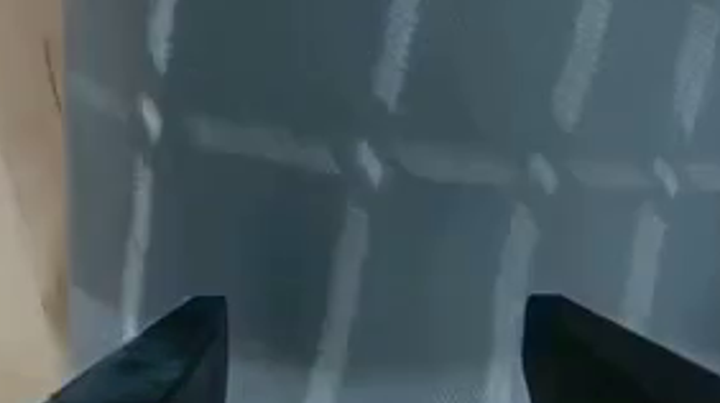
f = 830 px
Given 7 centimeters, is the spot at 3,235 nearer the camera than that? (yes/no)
No
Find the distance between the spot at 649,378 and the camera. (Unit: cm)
8.1 centimeters from the camera.
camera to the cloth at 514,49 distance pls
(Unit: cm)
The cloth at 514,49 sits about 16.4 centimeters away.
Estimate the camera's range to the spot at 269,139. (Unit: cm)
Depth: 15.3 centimeters.
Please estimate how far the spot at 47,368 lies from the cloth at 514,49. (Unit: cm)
They're about 11.2 centimeters apart.
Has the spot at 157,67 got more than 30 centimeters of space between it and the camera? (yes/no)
No
